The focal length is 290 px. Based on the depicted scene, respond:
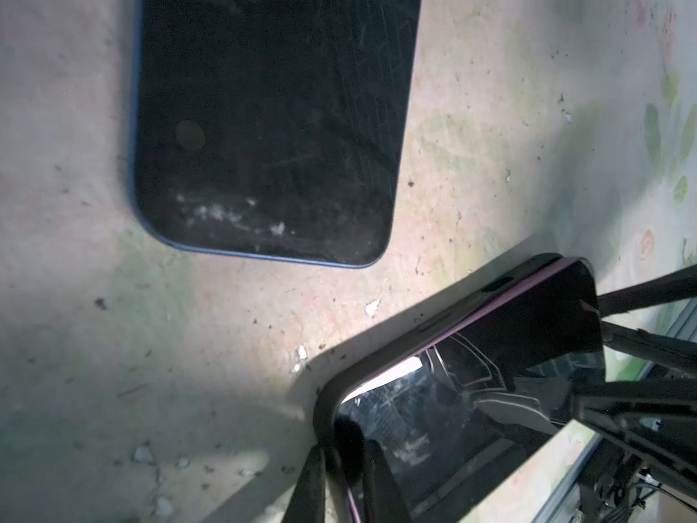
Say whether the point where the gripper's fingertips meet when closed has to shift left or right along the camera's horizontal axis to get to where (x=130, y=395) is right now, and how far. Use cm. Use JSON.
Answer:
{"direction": "left", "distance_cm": 4.7}

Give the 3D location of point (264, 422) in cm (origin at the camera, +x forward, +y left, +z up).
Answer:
(7.9, 2.4, -4.3)

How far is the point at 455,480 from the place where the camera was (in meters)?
0.108

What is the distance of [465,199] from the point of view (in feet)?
0.384

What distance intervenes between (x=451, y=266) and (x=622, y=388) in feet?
0.321

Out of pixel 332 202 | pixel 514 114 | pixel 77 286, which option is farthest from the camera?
pixel 514 114

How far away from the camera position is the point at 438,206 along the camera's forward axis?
0.358ft

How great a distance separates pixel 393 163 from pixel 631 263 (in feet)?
0.724

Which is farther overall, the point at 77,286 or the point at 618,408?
the point at 618,408

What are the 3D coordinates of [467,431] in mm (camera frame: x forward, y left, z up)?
(110, -46, -62)

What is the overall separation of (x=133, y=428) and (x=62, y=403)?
15mm

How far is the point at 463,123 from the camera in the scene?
0.113 meters

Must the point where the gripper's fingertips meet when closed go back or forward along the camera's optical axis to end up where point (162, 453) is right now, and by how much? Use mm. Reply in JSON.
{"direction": "back", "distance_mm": 22}

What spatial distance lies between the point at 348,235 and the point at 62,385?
0.071m

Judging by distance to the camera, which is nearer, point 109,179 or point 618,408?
point 109,179

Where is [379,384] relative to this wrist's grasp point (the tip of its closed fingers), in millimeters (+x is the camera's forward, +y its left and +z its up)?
(3, -13, 21)

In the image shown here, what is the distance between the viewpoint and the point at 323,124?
0.078 m

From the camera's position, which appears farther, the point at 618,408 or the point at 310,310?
the point at 618,408

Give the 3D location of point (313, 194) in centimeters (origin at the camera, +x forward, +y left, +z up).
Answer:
(7.7, 0.9, 1.6)

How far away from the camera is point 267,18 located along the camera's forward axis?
7.0cm

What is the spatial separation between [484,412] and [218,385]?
10.1cm

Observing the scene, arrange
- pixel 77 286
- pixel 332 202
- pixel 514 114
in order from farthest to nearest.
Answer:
1. pixel 514 114
2. pixel 332 202
3. pixel 77 286

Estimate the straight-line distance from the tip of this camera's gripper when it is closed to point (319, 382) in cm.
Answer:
2.4

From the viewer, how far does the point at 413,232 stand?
0.103 meters

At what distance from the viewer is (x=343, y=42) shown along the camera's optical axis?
0.261ft

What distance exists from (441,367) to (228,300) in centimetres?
7.7

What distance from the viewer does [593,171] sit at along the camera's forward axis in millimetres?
169
